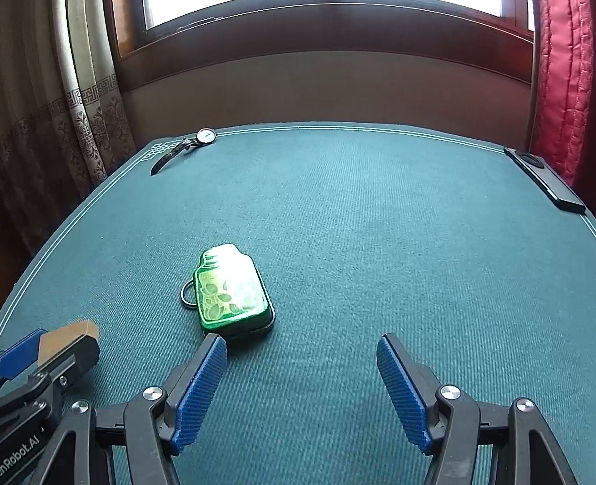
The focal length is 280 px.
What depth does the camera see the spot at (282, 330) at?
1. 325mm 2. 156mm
2
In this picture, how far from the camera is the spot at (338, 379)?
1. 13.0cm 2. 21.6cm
1
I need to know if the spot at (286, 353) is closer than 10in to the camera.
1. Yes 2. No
1
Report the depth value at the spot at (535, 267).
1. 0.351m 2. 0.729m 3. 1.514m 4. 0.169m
4
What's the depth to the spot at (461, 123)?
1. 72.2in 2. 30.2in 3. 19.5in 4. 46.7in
3
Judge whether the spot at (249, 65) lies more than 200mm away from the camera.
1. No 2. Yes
2
